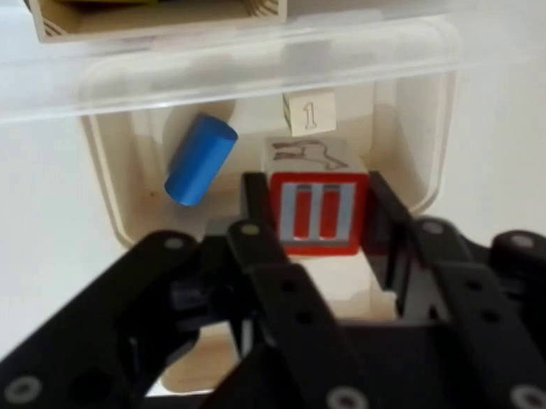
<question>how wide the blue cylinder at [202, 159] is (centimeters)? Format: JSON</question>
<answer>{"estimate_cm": 3.8}</answer>
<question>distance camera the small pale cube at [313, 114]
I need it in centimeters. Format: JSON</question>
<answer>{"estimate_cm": 38.4}</answer>
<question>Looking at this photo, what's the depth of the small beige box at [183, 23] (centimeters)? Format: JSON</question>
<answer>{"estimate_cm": 27.9}</answer>
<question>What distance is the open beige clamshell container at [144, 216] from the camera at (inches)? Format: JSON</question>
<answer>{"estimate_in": 15.4}</answer>
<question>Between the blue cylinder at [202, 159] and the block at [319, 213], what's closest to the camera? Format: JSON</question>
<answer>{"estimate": "block"}</answer>
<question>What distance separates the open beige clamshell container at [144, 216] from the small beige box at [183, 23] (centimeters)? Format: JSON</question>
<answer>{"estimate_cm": 16.6}</answer>
